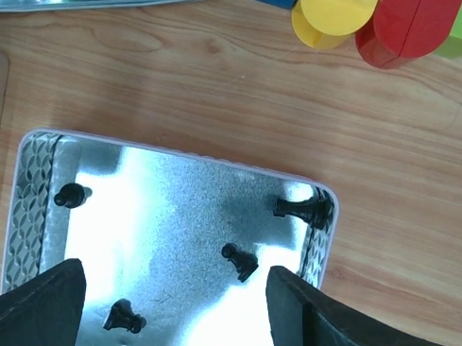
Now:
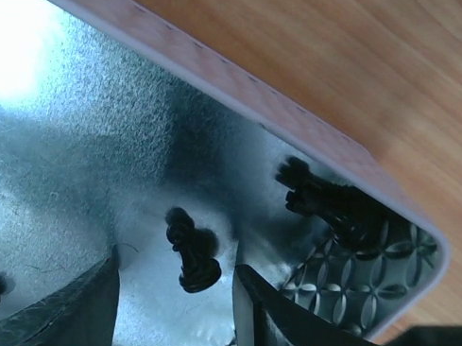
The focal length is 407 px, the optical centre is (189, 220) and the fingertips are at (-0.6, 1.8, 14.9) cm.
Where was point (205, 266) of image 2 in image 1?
[249, 268]
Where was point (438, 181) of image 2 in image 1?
[369, 185]
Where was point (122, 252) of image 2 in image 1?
[200, 275]
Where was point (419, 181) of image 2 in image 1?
[356, 188]
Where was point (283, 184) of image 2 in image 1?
[269, 210]
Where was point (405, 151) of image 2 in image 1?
[338, 175]
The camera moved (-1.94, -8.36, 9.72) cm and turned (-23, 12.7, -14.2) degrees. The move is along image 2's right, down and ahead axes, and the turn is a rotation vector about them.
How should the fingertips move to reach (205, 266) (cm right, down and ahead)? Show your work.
Match in image 1: (249, 268)
Lens distortion: small
Without the rotation = (249, 268) rotated by (23, -12.7, 14.2) degrees = (165, 105)
Disparity in y = 105 - 266 = -161 px
Pixels from centre = 105 - 220 = -115 px
Depth = (focal length × move down - pixels from centre × move ahead) / disparity = (407 × (-8.36) - (-115) × 9.72) / (-161) = (-3402.52 - (-1117.8)) / (-161) = -2284.72 / (-161) = 14.2 cm
Right of the camera = (x - centre x) × depth / focal length = (205 - 189) × 14.2 / 407 = 0.6 cm
Down from the camera = (y - centre y) × depth / focal length = (266 - 220) × 14.2 / 407 = 1.6 cm
Offset = (right, down, depth) - fingertips = (0.6, 1.6, 14.2) - (-0.6, 1.8, 14.9) = (1.2, -0.2, -0.7) cm
Between the fingers? yes
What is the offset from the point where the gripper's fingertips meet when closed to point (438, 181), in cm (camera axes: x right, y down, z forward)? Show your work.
Match in image 1: (369, 185)
Lens distortion: small
Without the rotation = (369, 185) rotated by (23, -12.7, 14.2) degrees = (305, 54)
Disparity in x = 305 - 438 = -133 px
Pixels from centre = 305 - 189 = 116 px
Depth = (focal length × move right - pixels from centre × move ahead) / disparity = (407 × (-1.94) - 116 × 9.72) / (-133) = (-789.58 - 1127.52) / (-133) = -1917.1 / (-133) = 14.4 cm
Right of the camera = (x - centre x) × depth / focal length = (438 - 189) × 14.4 / 407 = 8.8 cm
Down from the camera = (y - centre y) × depth / focal length = (181 - 220) × 14.4 / 407 = -1.4 cm
Offset = (right, down, depth) - fingertips = (8.8, -1.4, 14.4) - (-0.6, 1.8, 14.9) = (9.4, -3.2, -0.5) cm
Between the fingers? no
